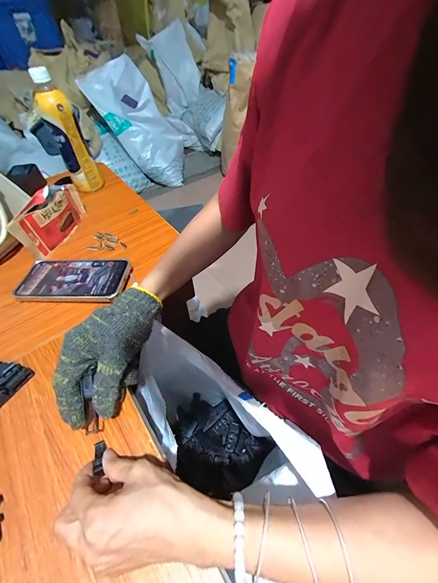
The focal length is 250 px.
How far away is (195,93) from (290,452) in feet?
7.76

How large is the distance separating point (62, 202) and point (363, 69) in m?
0.49

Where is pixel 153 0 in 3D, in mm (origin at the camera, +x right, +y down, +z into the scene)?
(-485, -2147, 1860)

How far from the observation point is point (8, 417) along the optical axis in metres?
0.28

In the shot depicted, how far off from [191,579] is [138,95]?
6.019ft

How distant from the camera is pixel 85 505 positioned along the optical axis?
0.20 metres

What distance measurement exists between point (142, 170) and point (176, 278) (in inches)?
64.21

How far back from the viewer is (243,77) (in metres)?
1.20

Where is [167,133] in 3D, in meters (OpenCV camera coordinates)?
(-0.334, -1.030, 1.643)

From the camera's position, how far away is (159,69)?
1.79 metres

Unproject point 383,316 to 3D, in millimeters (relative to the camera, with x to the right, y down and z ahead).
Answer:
(86, 13, 131)

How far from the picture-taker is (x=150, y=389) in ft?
1.09

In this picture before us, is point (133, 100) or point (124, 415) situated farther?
point (133, 100)

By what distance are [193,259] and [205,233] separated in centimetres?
4.1

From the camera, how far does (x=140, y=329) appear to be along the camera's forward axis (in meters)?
0.28

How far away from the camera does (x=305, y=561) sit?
18.3 cm

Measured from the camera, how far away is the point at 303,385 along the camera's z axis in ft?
0.89

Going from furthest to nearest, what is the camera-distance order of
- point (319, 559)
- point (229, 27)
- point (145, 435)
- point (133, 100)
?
point (229, 27) → point (133, 100) → point (145, 435) → point (319, 559)

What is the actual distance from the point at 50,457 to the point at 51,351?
0.422 ft

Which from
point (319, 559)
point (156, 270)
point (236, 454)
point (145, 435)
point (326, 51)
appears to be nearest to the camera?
point (326, 51)

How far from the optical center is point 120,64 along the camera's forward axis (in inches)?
53.75

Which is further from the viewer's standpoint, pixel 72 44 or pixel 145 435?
pixel 72 44

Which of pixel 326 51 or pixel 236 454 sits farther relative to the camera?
pixel 236 454
